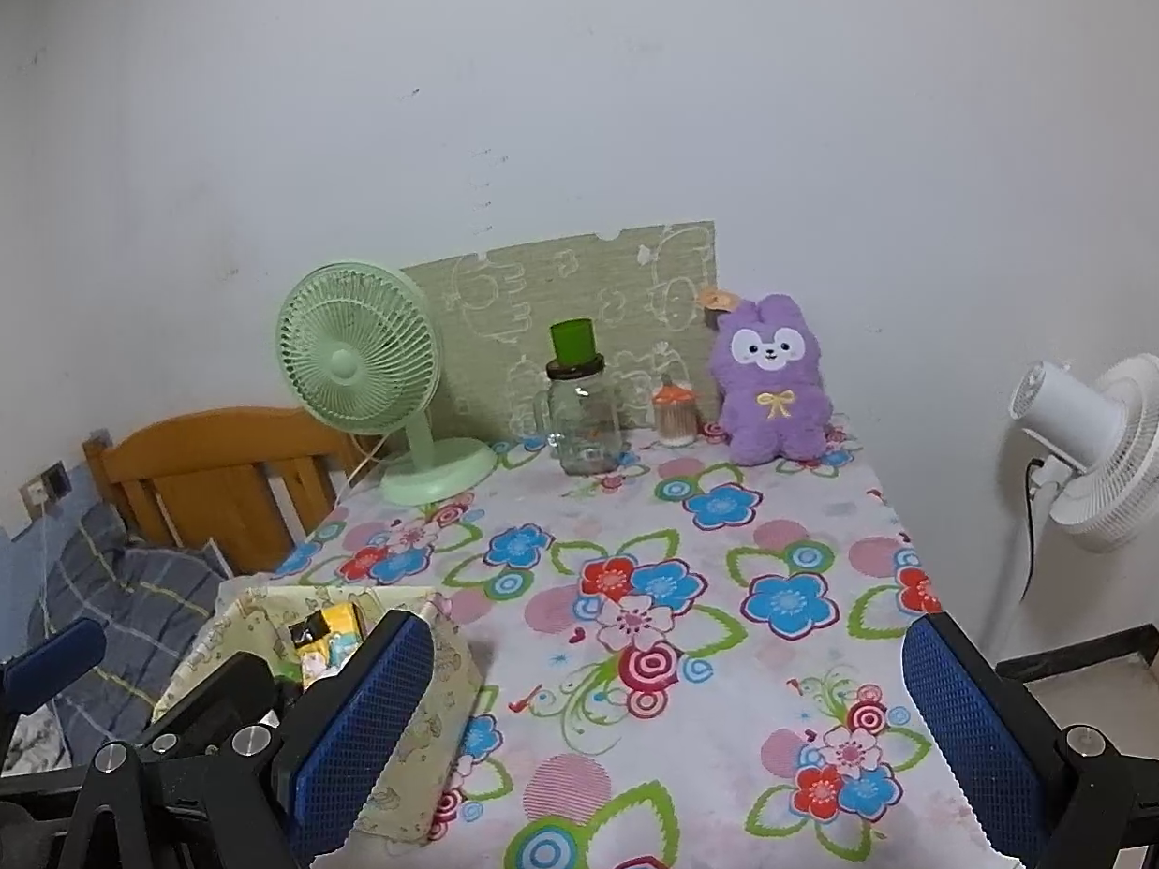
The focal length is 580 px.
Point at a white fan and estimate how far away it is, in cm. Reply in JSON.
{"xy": [1121, 439], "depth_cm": 57.9}
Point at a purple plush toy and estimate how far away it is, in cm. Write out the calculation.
Position in the image: (777, 409)
Edges: (723, 390), (818, 372)
Apparent size = √((818 - 723)² + (390 - 372)²) = 97 px
Actual size ≈ 11.9 cm
Depth = focal length · actual size / apparent size = 580 · 11.9 / 97 = 71.2 cm
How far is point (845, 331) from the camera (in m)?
0.76
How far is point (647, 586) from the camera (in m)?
0.50
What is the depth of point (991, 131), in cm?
61.9
